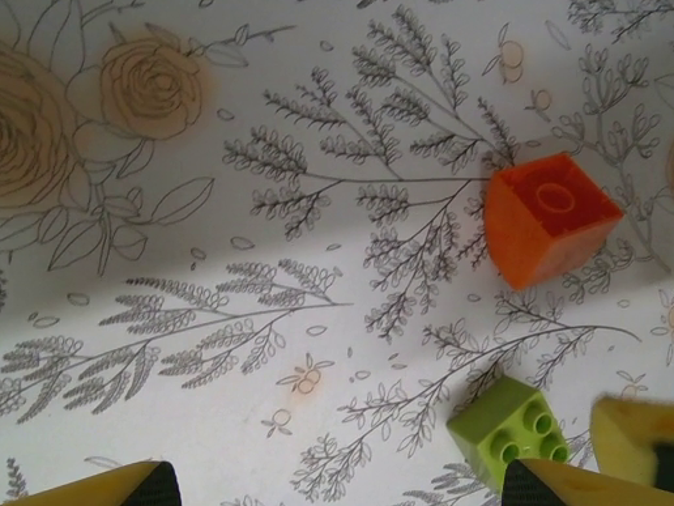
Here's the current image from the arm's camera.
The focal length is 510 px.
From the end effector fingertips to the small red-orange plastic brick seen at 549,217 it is 4 inches.
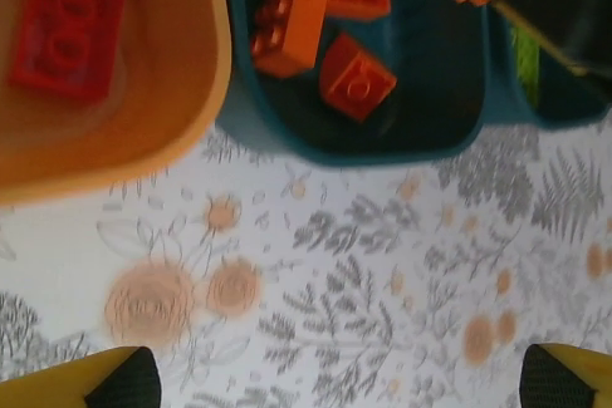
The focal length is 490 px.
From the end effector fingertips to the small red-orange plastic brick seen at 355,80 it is 8 inches.
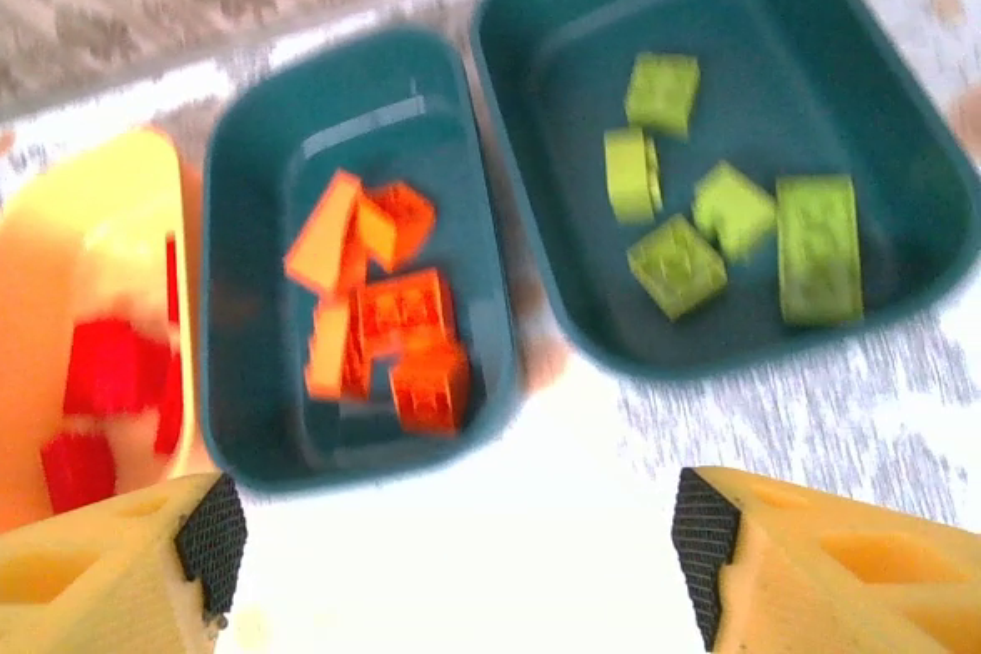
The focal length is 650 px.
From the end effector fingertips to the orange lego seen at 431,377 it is 9 inches.
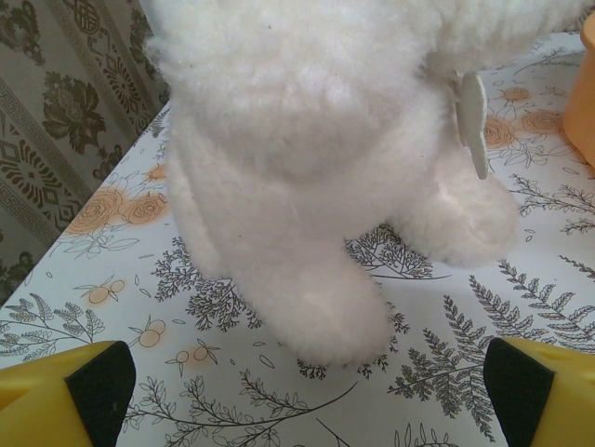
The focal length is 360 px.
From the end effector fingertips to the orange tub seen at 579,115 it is 9 inches.
